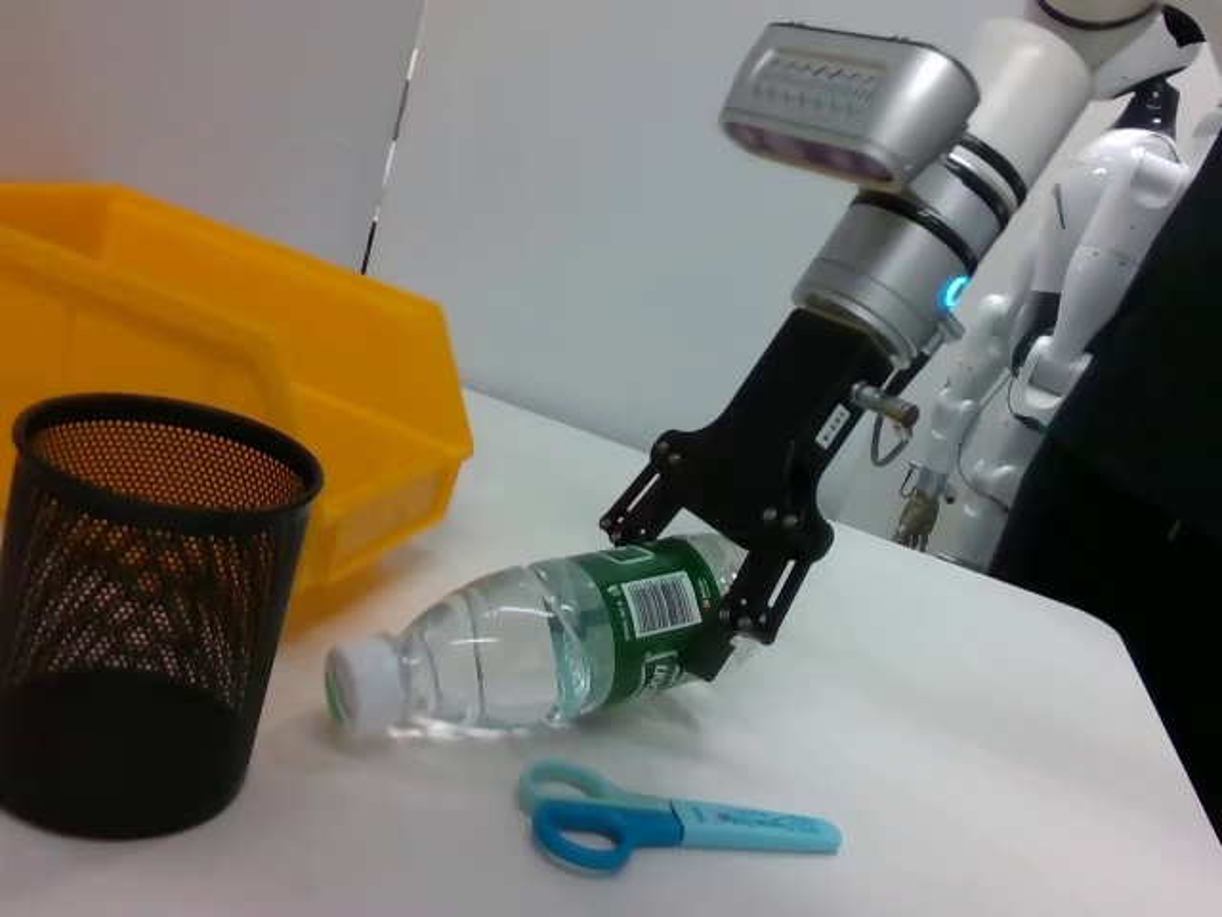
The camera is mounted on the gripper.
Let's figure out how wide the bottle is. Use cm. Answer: 5.6
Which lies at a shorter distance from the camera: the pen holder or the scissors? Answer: pen holder
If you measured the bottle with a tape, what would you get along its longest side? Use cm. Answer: 15.3
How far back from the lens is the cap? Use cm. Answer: 38.1
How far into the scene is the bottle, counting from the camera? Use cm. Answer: 41.0
